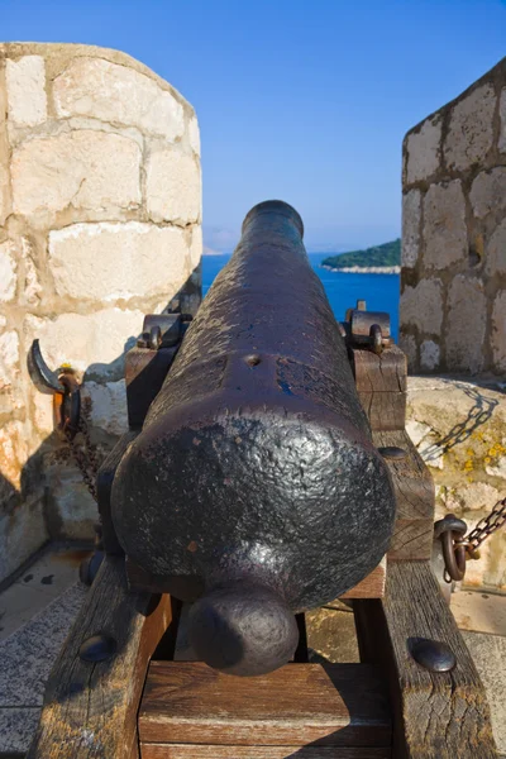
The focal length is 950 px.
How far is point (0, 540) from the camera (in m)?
3.44
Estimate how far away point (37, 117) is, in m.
3.41
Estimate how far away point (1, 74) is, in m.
3.31
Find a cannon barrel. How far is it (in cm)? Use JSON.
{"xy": [256, 459], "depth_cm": 185.5}
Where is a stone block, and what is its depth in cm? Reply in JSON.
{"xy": [118, 261], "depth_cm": 364.2}
